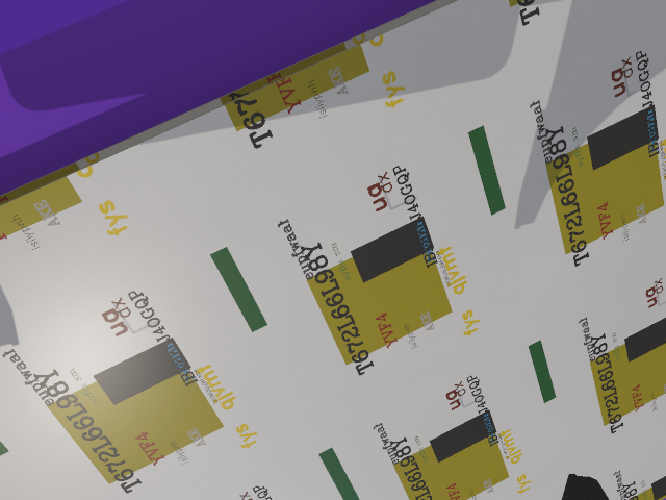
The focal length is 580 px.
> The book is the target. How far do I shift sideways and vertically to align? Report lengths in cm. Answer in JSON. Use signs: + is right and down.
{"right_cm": 1.2, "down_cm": -1.2}
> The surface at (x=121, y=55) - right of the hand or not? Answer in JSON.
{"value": false}
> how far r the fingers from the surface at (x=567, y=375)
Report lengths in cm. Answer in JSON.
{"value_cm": 9.2}
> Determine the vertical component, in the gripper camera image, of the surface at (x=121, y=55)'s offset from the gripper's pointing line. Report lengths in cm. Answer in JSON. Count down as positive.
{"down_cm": -5.8}
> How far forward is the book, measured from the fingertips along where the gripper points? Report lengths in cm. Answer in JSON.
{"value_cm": 4.1}
